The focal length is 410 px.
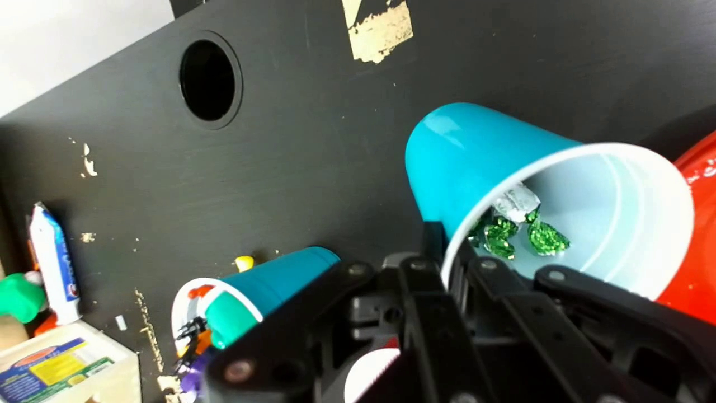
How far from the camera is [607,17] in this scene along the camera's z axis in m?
0.232

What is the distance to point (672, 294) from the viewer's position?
0.706ft

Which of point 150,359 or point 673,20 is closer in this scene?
point 673,20

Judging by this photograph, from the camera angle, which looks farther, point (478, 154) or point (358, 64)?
point (358, 64)

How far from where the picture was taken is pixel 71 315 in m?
0.591

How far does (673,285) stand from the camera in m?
0.214

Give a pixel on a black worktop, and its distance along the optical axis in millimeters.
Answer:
(313,184), 355 millimeters

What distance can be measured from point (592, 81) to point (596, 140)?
35mm

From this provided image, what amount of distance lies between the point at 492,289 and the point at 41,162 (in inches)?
25.89

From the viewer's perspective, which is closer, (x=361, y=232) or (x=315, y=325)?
(x=315, y=325)

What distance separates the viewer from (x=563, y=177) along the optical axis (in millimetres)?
208

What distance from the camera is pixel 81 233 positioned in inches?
22.07

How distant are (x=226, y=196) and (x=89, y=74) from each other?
23.0cm

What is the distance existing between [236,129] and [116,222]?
9.76 inches

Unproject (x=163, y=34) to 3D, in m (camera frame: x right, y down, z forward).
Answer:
(-0.191, -0.161, 0.396)

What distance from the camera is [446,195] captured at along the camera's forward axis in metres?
0.162

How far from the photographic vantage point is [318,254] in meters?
0.347

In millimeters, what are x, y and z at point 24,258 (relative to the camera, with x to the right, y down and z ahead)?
(-535, 90, 654)
